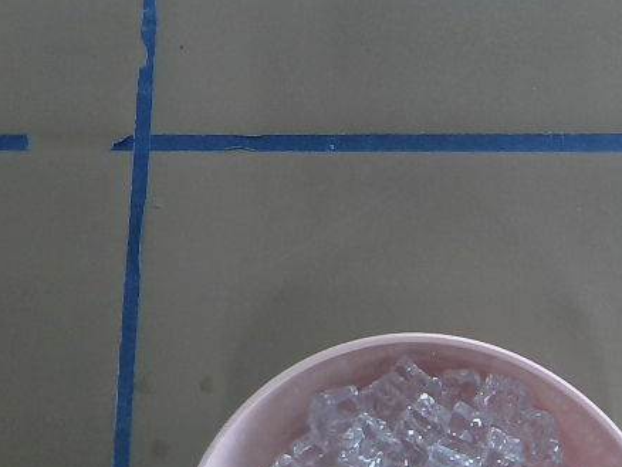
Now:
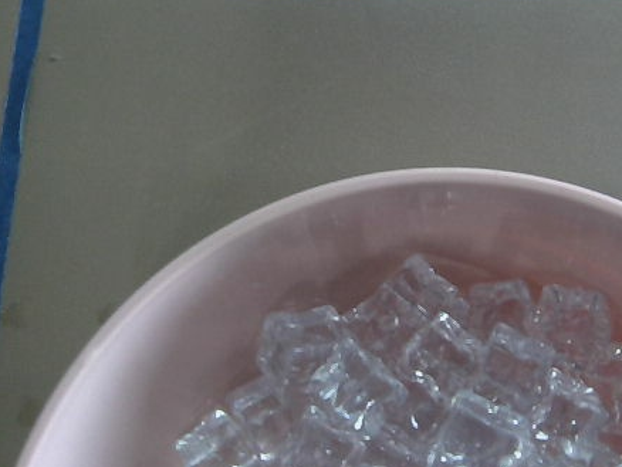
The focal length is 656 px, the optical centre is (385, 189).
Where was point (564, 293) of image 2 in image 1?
[500, 380]
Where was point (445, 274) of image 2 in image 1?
[424, 368]
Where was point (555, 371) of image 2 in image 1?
[494, 429]
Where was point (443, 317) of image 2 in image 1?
[424, 396]
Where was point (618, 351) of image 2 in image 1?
[537, 414]
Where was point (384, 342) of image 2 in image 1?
[388, 411]
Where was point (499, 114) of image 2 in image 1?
[465, 240]
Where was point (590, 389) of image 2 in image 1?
[517, 440]
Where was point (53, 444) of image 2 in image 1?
out of view
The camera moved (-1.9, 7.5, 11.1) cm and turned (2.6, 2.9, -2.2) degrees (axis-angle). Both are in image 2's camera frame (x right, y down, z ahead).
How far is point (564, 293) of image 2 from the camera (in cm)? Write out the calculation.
Match in image 1: (500, 380)
Lens distortion: small
With the camera's turn undone = (500, 380) rotated by (-2.6, -2.9, 2.2) degrees = (459, 415)
Parallax in y = 415 - 293 = 122 px
Pixels from centre = 415 - 189 = 226 px
Depth = (focal length · move down - pixels from centre · move ahead) / parallax = (656 · 7.5 - 226 · 11.1) / 122 = (4920 - 2508.6) / 122 = 2411.4 / 122 = 19.8 cm
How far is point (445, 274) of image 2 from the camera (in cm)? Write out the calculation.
Match in image 1: (424, 368)
Lens distortion: small
With the camera's turn undone = (424, 368) rotated by (-2.6, -2.9, 2.2) degrees = (384, 401)
Parallax in y = 401 - 274 = 127 px
Pixels from centre = 401 - 189 = 212 px
Depth = (focal length · move down - pixels from centre · move ahead) / parallax = (656 · 7.5 - 212 · 11.1) / 127 = (4920 - 2353.2) / 127 = 2566.8 / 127 = 20.2 cm
